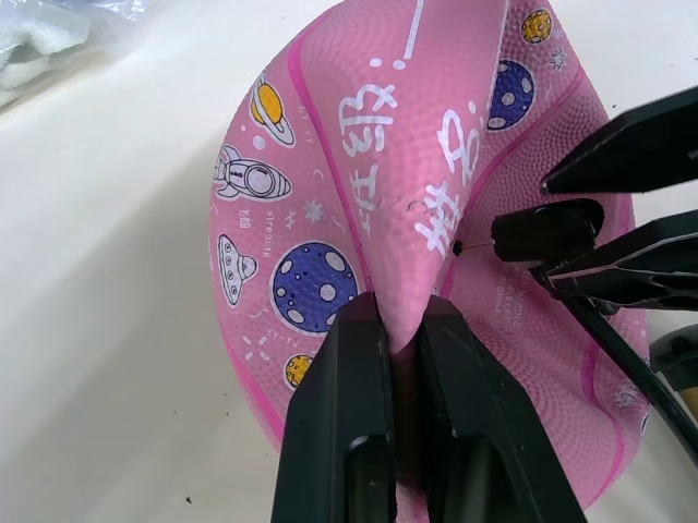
What depth does the camera see the spot at pixel <433, 171> at?
[1] 0.08 m
[2] 0.13 m
1
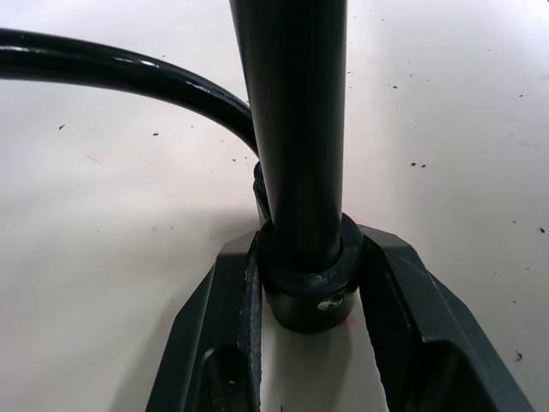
What depth does the camera see the hose @ <121, 72> at?
[1] 0.07 m
[2] 0.11 m
1
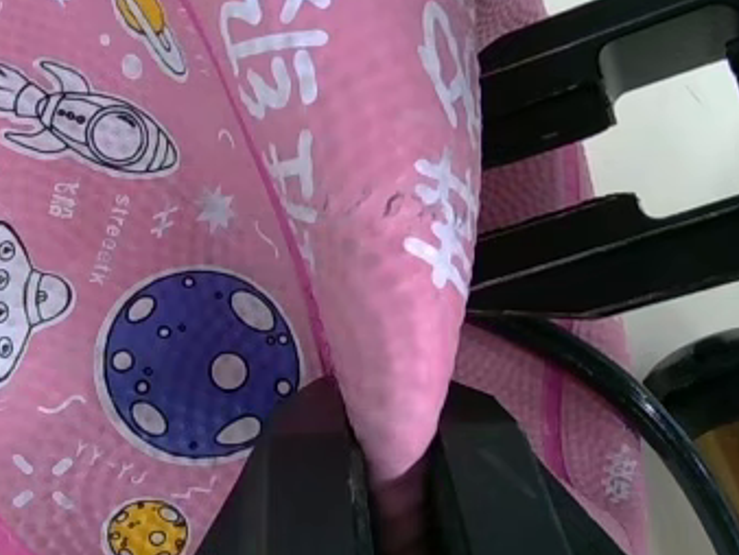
What depth does the camera see the limp ball @ <97, 230> at?
[1] 0.06 m
[2] 0.03 m
[3] 0.12 m
3
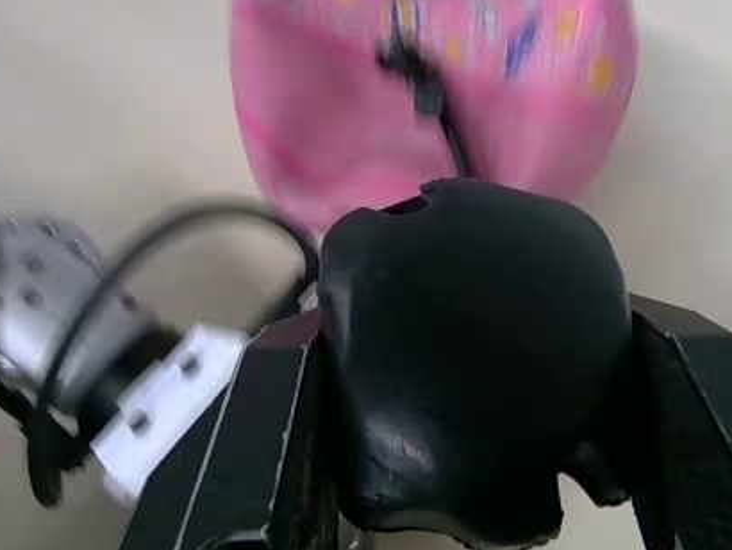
What depth does the camera see the black knob handle @ <466, 370> at?
[1] 0.11 m
[2] 0.05 m
[3] 0.07 m
[4] 0.03 m
3
